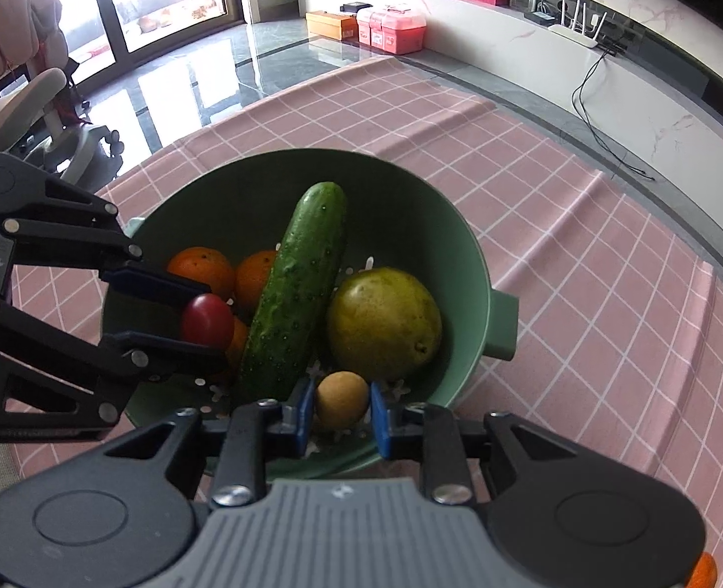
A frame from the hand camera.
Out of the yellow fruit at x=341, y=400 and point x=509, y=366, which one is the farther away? Point x=509, y=366.
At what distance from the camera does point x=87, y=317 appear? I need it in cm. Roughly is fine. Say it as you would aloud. Twenty-five centimetres.
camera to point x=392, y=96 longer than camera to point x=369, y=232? Yep.
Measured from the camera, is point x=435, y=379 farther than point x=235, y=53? Nope.
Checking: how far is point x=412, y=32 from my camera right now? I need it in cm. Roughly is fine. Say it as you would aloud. One hundred thirty-nine centimetres.
